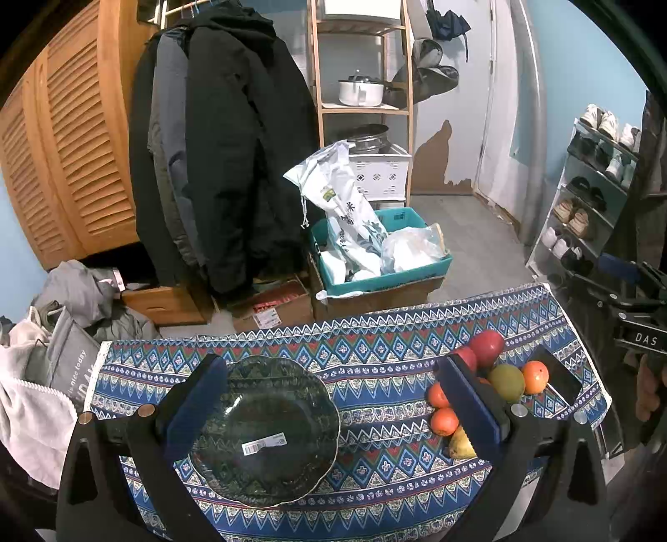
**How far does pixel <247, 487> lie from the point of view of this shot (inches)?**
10.7

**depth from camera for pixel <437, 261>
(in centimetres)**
64.9

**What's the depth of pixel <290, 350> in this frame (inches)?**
17.3

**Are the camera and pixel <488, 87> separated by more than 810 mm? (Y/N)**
Y

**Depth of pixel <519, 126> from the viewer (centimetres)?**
111.0

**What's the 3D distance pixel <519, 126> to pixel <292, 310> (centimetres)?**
180.0

